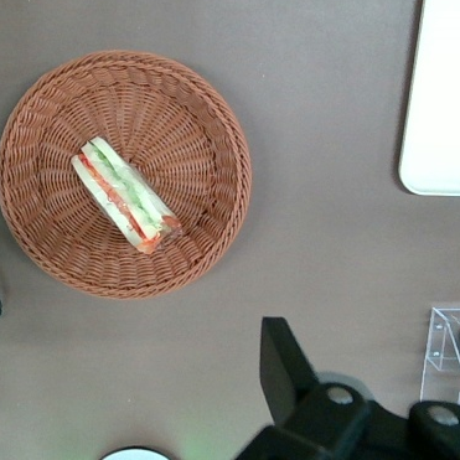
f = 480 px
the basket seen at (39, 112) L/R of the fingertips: left
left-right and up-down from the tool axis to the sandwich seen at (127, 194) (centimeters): left by 2, down by 3
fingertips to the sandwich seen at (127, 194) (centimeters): 36
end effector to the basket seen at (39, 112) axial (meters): 0.41
